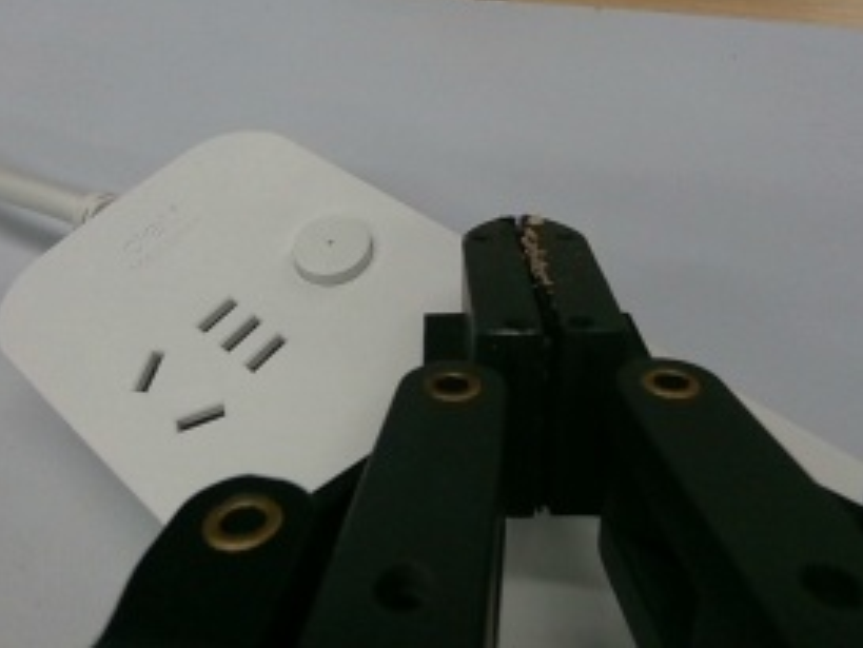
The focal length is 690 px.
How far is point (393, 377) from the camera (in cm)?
10.7
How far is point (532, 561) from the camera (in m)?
0.089
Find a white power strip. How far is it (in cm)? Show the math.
Pixel: (210, 327)
Edges: (99, 451), (378, 193)
Span in the image = sqrt((378 - 99)**2 + (451 - 193)**2) = 380 px
Actual span ~ 6.5 cm
Distance from the camera = focal length * actual span / span in the image = 690 * 6.5 / 380 = 11.8 cm
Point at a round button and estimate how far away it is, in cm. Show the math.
Pixel: (330, 251)
Edges: (295, 249), (371, 249)
Span in the image = 371 - 295 = 76 px
Actual span ~ 1.4 cm
Distance from the camera = focal length * actual span / span in the image = 690 * 1.4 / 76 = 12.7 cm
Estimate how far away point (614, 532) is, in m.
0.075
